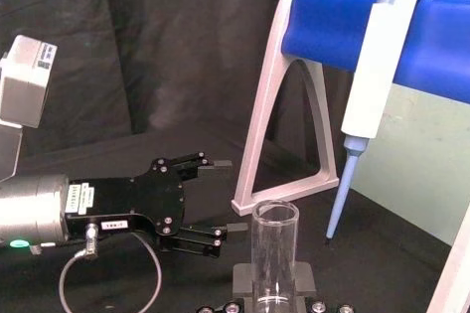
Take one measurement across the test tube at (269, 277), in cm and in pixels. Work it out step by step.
True size ≈ 1.5 cm
Endpoints: (252, 277), (294, 277)
Apparent size = 294 - 252 = 42 px
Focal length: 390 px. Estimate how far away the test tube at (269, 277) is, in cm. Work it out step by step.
Distance = focal length × true size / apparent size = 390 × 1.5 / 42 = 13.9 cm
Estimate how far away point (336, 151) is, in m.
0.919
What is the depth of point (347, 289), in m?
0.403
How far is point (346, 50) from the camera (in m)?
0.366
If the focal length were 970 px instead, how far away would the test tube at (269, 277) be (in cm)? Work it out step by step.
Distance = focal length × true size / apparent size = 970 × 1.5 / 42 = 34.6 cm
